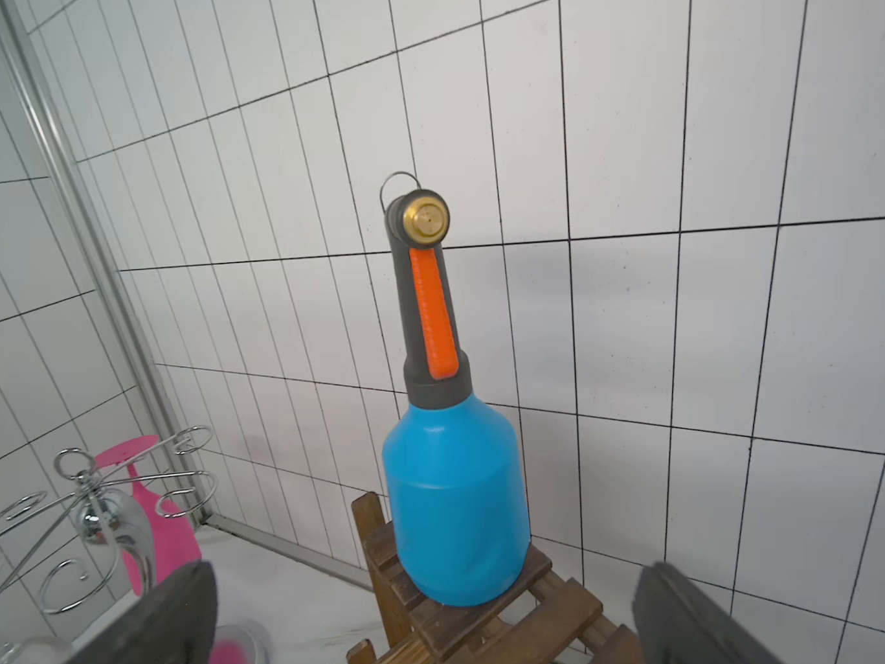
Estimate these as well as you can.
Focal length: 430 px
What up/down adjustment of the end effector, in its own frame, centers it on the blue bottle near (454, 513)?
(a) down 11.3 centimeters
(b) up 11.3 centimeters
(a) down 11.3 centimeters

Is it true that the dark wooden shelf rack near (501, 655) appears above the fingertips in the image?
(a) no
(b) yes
(a) no

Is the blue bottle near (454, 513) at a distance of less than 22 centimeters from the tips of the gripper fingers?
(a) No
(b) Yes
(b) Yes

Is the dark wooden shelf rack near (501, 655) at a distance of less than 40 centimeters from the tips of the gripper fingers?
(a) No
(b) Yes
(b) Yes

